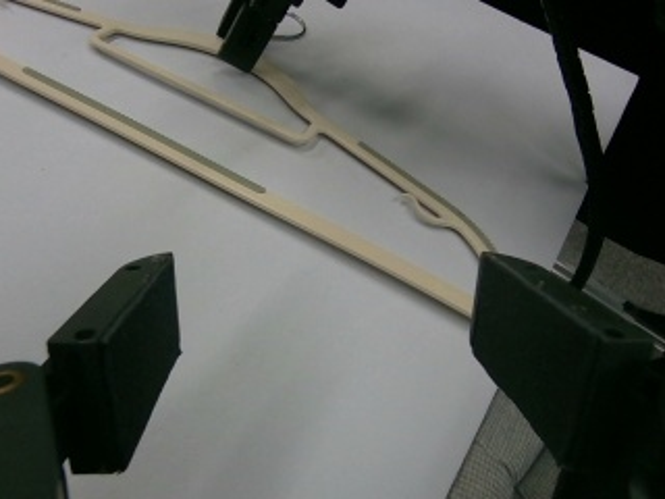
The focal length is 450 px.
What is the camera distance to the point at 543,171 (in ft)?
1.082

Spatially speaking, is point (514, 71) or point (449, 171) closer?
point (449, 171)

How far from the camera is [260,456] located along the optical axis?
15.5 cm

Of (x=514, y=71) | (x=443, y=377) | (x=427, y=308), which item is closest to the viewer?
(x=443, y=377)

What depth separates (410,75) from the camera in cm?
36.0

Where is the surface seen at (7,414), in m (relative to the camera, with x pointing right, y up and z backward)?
(-0.042, -0.021, -0.054)

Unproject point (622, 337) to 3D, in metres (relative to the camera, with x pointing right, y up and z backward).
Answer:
(0.043, -0.013, -0.071)

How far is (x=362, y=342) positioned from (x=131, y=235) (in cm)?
11.1

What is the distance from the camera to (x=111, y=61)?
0.857 ft

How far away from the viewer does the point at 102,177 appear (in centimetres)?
20.5

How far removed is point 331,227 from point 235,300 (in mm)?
67

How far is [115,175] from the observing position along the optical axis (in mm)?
209

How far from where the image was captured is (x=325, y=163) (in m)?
0.264

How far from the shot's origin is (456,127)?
0.332 m

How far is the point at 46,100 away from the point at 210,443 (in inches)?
7.75

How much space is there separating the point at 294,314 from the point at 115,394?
5.04 inches

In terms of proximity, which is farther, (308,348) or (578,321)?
(308,348)
